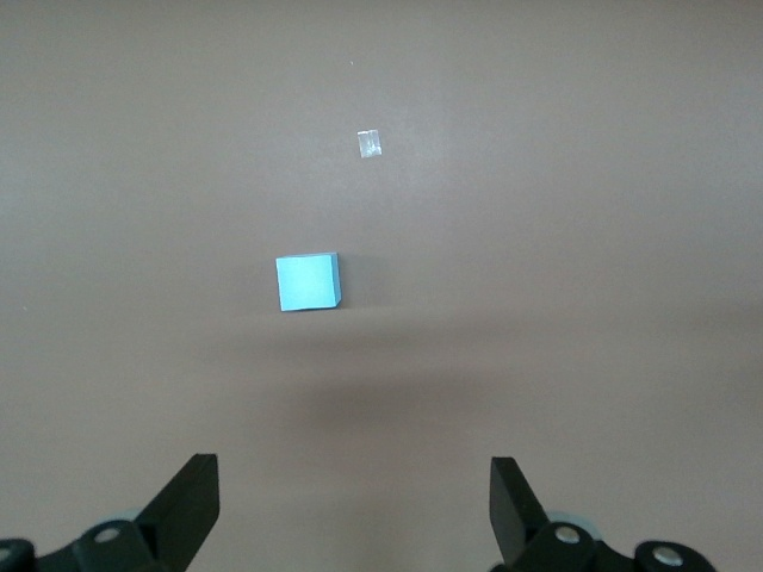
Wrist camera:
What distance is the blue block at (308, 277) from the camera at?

0.544 meters

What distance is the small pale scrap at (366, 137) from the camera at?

0.561 meters

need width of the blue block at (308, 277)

0.071 meters

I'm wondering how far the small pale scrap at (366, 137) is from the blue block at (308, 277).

0.184 meters

